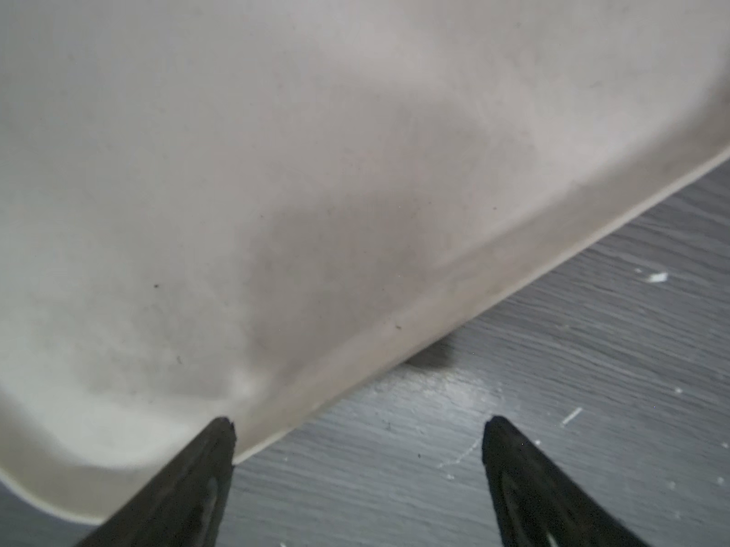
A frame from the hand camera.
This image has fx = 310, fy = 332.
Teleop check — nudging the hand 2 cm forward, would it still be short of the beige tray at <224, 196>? yes
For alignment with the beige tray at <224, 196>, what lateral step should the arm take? Best guess: 4.0 cm left.
